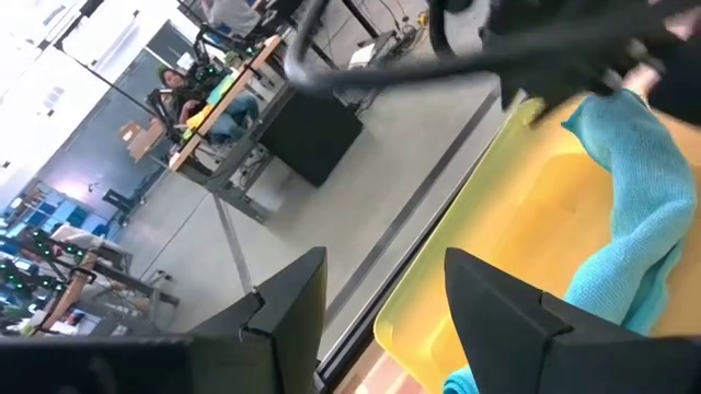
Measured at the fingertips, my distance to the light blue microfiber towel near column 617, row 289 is 0.16 m.
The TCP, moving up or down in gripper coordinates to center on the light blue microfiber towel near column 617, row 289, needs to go 0.06 m down.
